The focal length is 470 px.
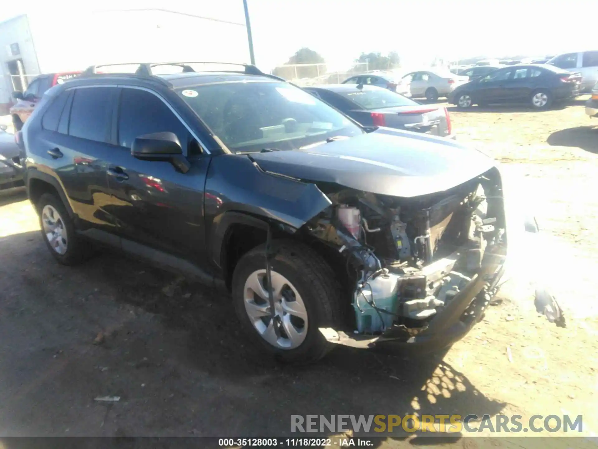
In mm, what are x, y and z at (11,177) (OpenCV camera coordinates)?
(-4652, -760, 7688)

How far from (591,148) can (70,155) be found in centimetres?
949

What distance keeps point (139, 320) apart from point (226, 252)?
1255 millimetres

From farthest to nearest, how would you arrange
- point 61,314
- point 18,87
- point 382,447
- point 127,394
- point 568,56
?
point 18,87
point 568,56
point 61,314
point 127,394
point 382,447

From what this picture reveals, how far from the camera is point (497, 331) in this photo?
11.8ft

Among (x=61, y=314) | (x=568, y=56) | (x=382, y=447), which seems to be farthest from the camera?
(x=568, y=56)

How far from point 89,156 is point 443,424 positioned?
11.6 ft

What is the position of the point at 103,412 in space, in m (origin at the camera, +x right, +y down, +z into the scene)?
(-1.22, 1.18, 2.97)

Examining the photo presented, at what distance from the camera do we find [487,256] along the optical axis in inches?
127

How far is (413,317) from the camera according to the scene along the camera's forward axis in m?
2.69

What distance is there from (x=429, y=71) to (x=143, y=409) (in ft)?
71.3

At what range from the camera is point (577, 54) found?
696 inches

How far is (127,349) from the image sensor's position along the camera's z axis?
11.9 ft

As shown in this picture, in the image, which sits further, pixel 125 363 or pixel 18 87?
pixel 18 87

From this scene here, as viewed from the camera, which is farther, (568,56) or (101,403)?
(568,56)

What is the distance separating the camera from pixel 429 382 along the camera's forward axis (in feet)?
10.2

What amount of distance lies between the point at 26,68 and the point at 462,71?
82.6 feet

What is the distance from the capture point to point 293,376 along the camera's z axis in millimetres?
3203

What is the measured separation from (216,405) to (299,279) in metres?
0.95

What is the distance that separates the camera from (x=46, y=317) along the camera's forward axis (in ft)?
13.6

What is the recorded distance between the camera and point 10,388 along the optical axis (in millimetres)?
3256

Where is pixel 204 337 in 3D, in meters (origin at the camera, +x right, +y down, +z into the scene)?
(-0.75, 0.88, 3.73)

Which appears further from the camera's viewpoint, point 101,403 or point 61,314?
point 61,314
